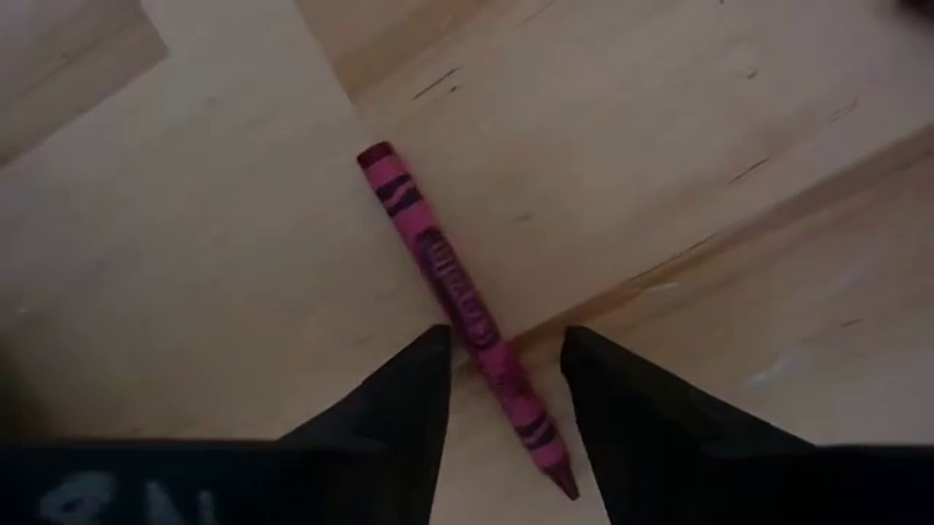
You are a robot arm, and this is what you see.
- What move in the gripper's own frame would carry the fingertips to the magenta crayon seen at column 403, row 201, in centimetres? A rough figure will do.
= left by 2; up by 4; back by 1
